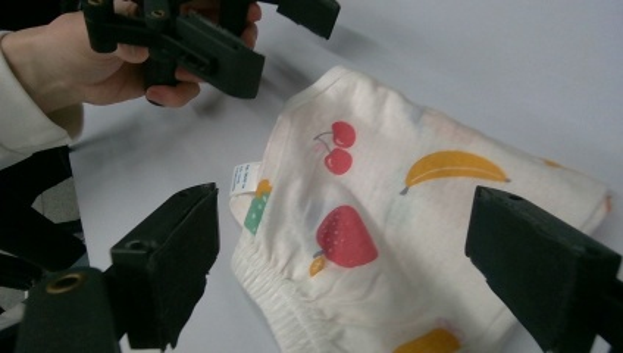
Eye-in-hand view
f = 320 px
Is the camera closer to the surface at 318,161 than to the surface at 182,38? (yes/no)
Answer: no
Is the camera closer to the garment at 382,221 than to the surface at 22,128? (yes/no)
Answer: yes
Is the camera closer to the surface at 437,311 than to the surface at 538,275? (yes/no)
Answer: no
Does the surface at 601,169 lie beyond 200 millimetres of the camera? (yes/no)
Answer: no
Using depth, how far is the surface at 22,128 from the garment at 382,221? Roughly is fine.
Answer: 265 millimetres
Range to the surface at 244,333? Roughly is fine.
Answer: 170 millimetres
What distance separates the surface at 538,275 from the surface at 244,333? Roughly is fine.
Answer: 146 millimetres
